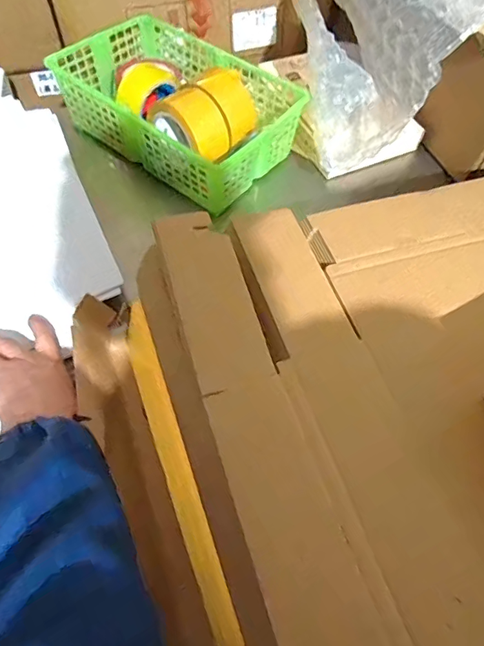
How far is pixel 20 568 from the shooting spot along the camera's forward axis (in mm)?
247

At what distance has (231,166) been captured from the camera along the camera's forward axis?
23.93 inches

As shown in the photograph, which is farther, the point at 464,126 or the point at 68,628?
the point at 464,126

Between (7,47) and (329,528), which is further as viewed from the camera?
(7,47)

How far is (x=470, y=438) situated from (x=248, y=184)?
44.1 centimetres

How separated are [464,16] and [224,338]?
43.6 centimetres

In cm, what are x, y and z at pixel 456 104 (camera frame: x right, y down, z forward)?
(31.1, -31.6, 67.1)

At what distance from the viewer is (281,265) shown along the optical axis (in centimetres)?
49.8

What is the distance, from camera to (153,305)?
496mm

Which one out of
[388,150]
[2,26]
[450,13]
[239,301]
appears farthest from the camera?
[2,26]

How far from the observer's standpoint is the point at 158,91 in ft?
2.197

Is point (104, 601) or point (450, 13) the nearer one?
point (104, 601)

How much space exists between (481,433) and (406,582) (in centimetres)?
14.1

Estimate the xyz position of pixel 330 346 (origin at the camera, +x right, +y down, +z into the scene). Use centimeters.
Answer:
(8.6, 2.3, 44.6)

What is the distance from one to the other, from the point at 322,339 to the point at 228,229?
165mm

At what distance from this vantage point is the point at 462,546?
0.354 meters

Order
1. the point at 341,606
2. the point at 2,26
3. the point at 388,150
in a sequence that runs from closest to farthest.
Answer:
the point at 341,606, the point at 388,150, the point at 2,26

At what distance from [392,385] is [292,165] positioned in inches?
16.67

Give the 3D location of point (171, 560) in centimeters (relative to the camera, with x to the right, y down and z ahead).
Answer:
(-6.6, 22.2, 43.3)

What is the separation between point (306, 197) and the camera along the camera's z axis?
0.708 metres

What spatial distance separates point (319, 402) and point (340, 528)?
104 mm

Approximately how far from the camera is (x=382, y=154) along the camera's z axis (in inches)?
30.04

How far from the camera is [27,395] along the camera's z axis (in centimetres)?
40.3
